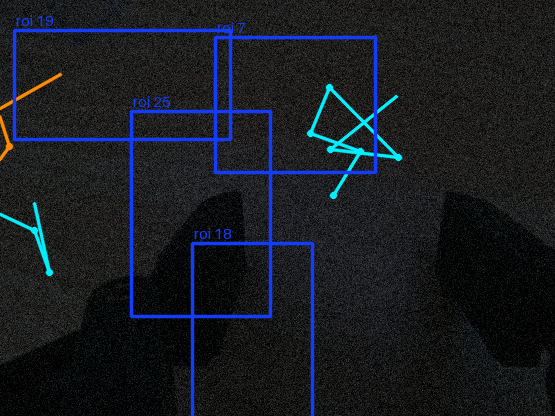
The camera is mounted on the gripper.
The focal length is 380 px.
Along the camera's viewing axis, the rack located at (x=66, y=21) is 0.15 m out.
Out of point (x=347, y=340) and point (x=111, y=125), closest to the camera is point (x=347, y=340).
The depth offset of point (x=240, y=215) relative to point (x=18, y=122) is -0.05 m.
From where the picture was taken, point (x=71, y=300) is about 0.11 m away.
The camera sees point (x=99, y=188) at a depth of 0.13 m.
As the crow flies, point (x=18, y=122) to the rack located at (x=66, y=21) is 0.04 m.
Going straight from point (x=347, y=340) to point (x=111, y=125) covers 0.11 m.
